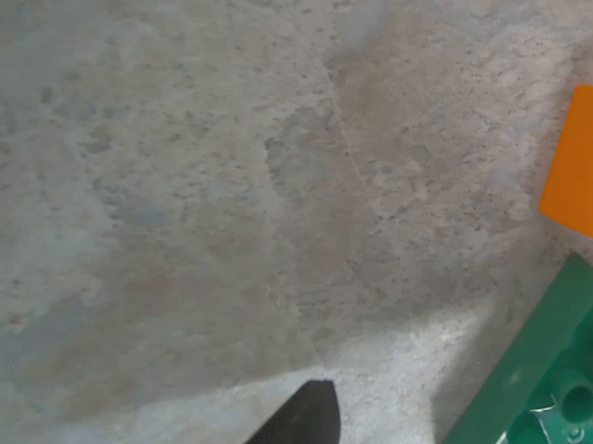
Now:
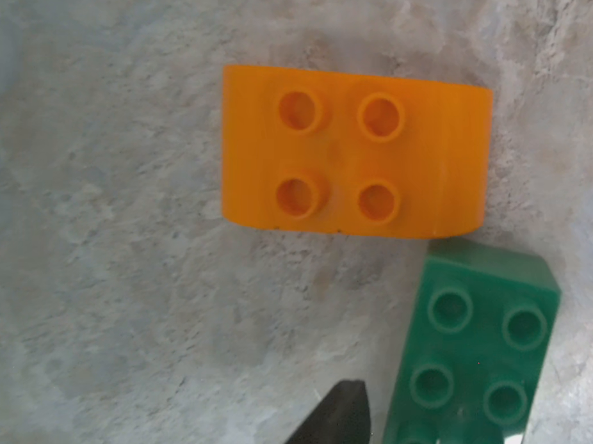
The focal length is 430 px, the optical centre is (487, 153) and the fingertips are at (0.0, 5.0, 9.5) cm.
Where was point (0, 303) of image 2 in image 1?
[288, 261]
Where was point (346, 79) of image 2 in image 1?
out of view
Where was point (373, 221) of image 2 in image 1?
out of view
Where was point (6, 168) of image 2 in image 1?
[337, 127]
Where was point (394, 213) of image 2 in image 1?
out of view
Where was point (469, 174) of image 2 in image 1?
out of view
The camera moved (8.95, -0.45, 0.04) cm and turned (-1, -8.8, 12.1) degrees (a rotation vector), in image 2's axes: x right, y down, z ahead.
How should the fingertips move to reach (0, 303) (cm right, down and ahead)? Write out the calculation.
Same point in image 1: (288, 261)
Lens distortion: small
Without the rotation = (288, 261) rotated by (1, 8.8, -12.1) degrees = (388, 278)
Shift in x = 388 - 0 = 388 px
Pixels from centre = 388 - 487 = -99 px
Depth = (focal length * move right - pixels from centre * move ahead) / shift = (430 * 8.95 - (-99) * 0.04) / 388 = (3848.5 - (-3.96)) / 388 = 3852.46 / 388 = 9.9 cm
Right of the camera ≈ -11.3 cm
Down from the camera ≈ 3.2 cm
From the fingertips = (right, down, depth) - fingertips = (-11.3, 3.2, 9.9) - (0.0, 5.0, 9.5) = (-11.3, -1.8, 0.4) cm
Between the fingers? no
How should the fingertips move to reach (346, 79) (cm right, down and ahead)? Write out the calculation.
Same point in image 1: out of view, so can't triangulate
Depth by eye ≈ 8.6 cm
Right of the camera = (x - centre x) * depth / focal length = (346 - 487) * 8.6 / 430 = -2.8 cm
Down from the camera = (y - centre y) * depth / focal length = (79 - 153) * 8.6 / 430 = -1.5 cm
From the fingertips = (right, down, depth) - fingertips = (-2.8, -1.5, 8.6) - (0.0, 5.0, 9.5) = (-2.8, -6.5, -0.9) cm
Between the fingers? no
